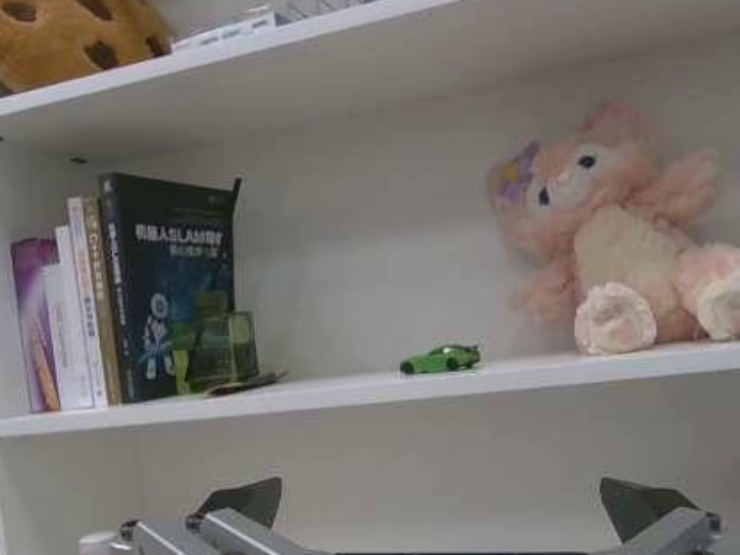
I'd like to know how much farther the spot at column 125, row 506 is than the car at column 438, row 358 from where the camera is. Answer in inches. 11.4 inches
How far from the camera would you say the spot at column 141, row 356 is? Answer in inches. 31.3 inches
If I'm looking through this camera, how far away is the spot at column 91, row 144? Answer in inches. 36.1 inches
